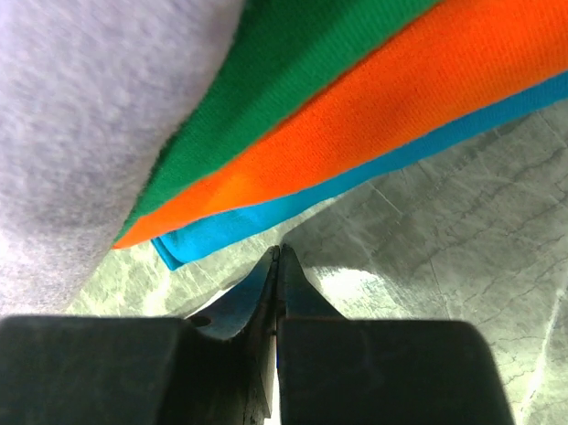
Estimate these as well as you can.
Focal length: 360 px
Roughly how far is the point at x=46, y=301 from the point at x=218, y=196 in the actual scene? Tell me briefly. Answer: Looks like 1.6 inches.
Roughly how far is the point at x=177, y=181 from the point at x=557, y=213 in the actual scene? Tell me briefly. Answer: Looks like 3.9 inches.
Roughly how far is the point at x=409, y=340 from the point at x=128, y=381 in the actual scene? Tell me briefly. Answer: Looks like 1.0 inches.
